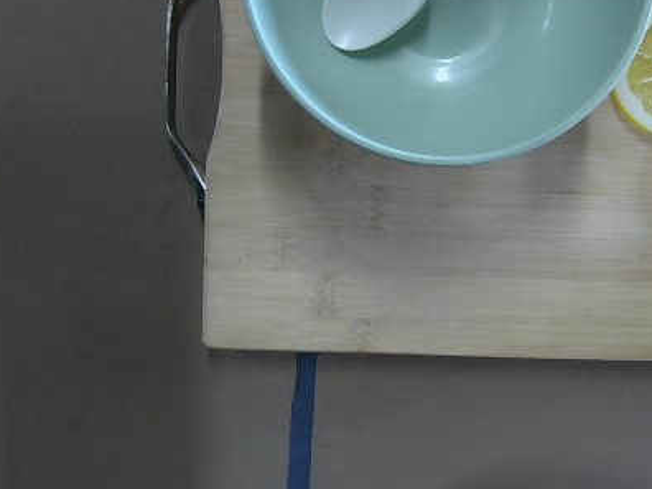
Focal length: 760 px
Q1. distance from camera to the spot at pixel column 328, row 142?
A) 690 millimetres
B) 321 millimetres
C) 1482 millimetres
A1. B

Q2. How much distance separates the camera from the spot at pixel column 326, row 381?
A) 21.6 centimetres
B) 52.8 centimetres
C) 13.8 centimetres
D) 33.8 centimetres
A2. D

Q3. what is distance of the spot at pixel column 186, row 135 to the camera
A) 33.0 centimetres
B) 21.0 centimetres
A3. A

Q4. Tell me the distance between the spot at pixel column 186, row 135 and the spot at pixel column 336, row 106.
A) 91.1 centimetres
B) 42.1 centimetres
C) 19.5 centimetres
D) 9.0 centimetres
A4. D

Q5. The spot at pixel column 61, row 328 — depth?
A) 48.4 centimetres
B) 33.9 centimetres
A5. B

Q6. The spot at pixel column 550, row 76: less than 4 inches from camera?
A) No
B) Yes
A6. A

